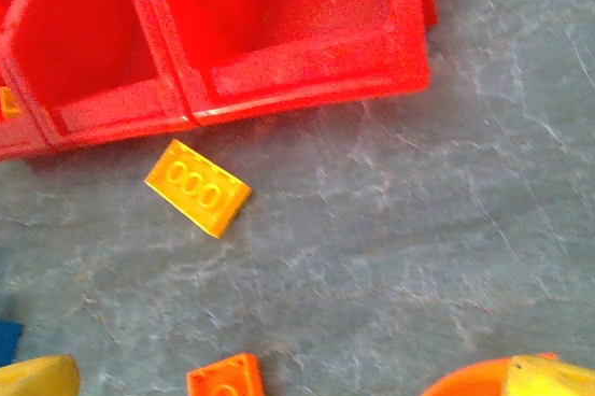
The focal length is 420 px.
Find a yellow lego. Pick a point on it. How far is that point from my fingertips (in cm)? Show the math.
Where the fingertips would meet: at (292, 376), depth: about 9.3 cm
Yellow lego: at (194, 184), depth: about 23.6 cm
Ahead = object depth - fingertip depth = 23.6 - 9.3 = 14.3 cm
Right of the fingertips: about -5.4 cm
Down from the fingertips: about -5.4 cm
Straight-line distance = sqrt(ahead^2 + right^2 + down^2) = sqrt(14.3^2 + (-5.4)^2 + (-5.4)^2) = 16.2 cm
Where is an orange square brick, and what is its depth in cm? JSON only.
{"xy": [225, 389], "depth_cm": 18.4}
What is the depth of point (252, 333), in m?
0.199
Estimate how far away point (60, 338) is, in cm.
25.6
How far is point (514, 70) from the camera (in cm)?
18.6
